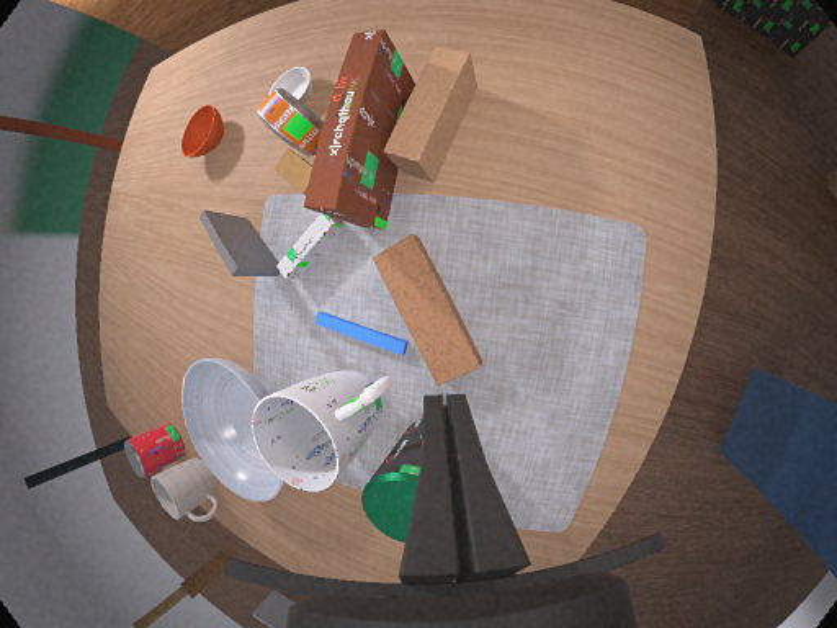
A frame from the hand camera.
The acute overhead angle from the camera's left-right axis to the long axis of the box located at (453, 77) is 67 degrees.
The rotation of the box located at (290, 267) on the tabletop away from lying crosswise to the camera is 41 degrees.
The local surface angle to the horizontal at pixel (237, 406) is 0 degrees.
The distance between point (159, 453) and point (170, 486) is 7.9 cm.
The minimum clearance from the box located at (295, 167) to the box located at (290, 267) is 4.5 cm.
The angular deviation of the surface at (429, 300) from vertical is 90 degrees.
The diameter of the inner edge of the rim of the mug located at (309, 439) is 8.5 cm.
